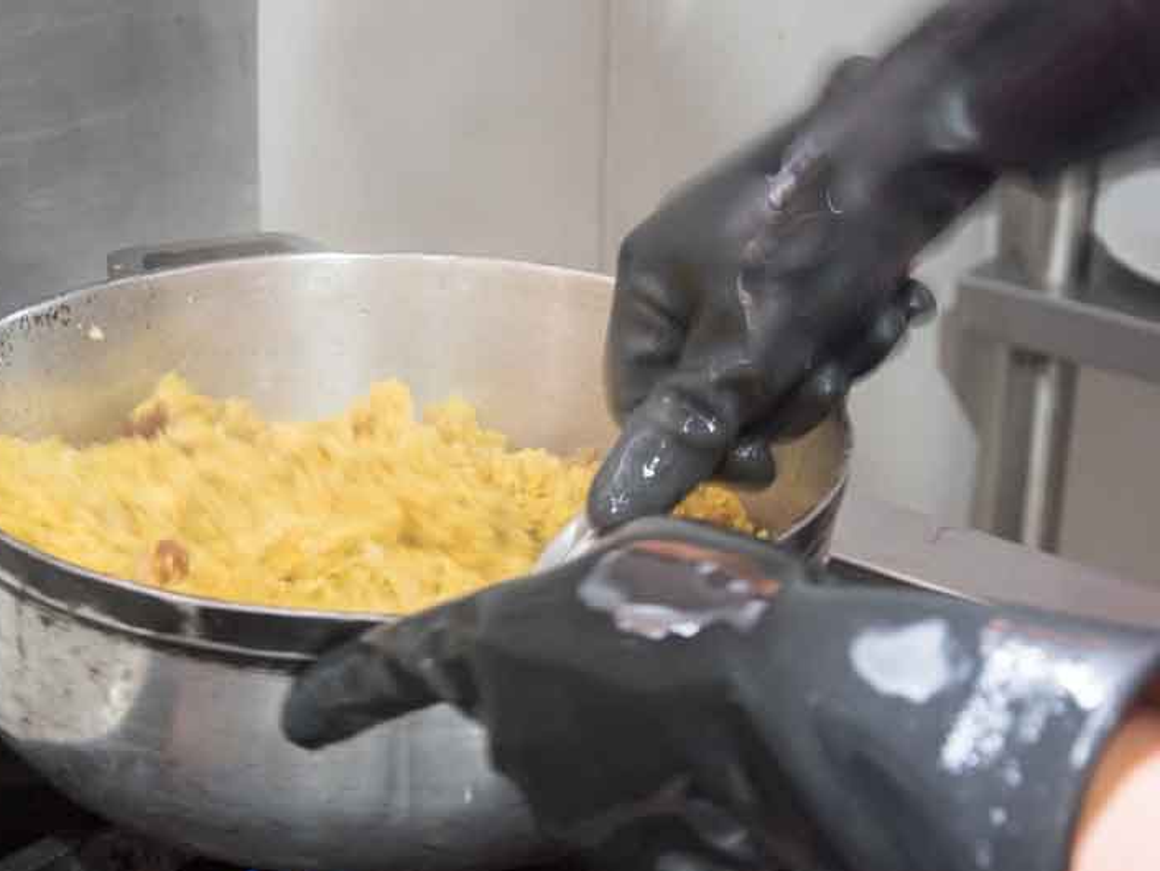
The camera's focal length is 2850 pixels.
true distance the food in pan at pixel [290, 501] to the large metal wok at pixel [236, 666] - 29 cm
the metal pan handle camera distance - 142 cm
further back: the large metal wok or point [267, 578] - point [267, 578]
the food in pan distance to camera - 127 cm
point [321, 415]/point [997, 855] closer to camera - point [997, 855]
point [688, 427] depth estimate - 112 cm
